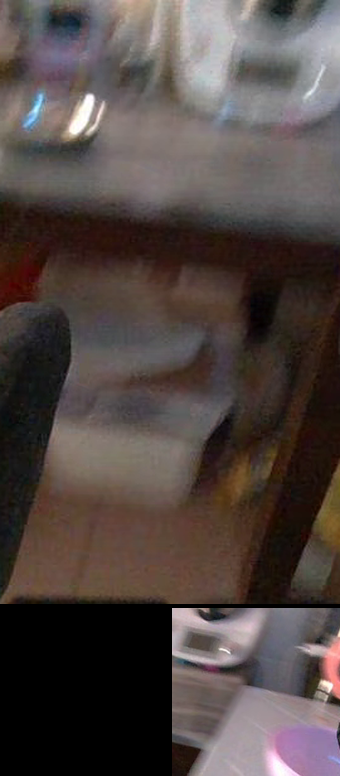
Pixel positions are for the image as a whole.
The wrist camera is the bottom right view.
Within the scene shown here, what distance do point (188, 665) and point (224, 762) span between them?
461mm

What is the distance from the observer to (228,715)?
46.7 centimetres

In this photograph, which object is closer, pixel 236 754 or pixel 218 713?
pixel 236 754

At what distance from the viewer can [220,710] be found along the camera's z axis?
0.48 meters

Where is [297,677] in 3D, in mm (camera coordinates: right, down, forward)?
(124, -43, 850)

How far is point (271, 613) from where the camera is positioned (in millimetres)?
913

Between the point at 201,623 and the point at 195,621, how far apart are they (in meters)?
0.02

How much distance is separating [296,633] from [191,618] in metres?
0.35

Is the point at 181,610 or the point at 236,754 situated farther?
the point at 181,610

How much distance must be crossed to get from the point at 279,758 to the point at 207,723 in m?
0.20

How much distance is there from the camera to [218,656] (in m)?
0.71

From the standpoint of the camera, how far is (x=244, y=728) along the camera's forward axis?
1.396 ft

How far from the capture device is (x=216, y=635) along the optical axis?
2.411 feet

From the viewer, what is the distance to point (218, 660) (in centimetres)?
71.0

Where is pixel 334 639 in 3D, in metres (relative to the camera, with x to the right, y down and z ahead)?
(0.179, -0.119, 0.655)

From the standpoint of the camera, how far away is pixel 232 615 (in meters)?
0.76

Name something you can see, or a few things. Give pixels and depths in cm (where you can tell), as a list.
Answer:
- white kitchen appliance (216, 618): 75.7 cm
- purple bowl (316, 765)
